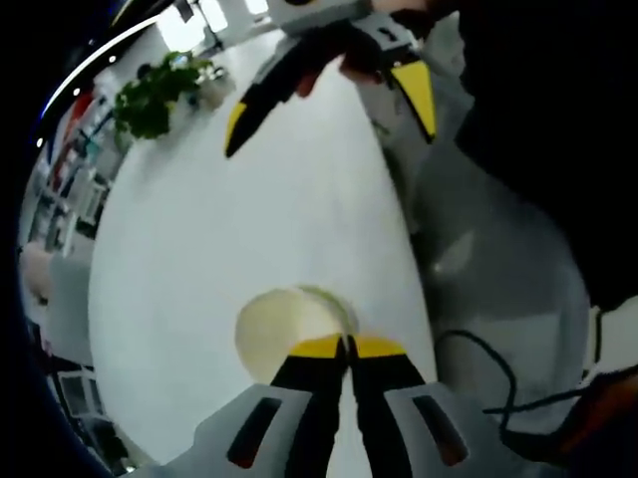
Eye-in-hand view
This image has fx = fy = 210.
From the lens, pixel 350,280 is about 27 centimeters away.
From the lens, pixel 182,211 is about 35 centimeters away.
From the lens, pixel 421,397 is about 5 centimeters away.
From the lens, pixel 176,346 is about 26 centimeters away.
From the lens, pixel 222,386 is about 23 centimeters away.
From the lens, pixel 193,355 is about 25 centimeters away.
